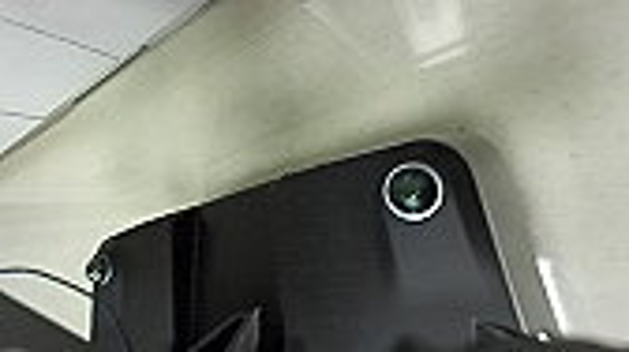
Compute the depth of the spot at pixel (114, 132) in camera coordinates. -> 108.3cm
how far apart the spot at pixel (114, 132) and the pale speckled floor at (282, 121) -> 66.2cm
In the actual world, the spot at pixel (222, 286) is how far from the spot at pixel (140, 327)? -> 14.3cm
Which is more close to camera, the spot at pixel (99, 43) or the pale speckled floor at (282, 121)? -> The pale speckled floor at (282, 121)
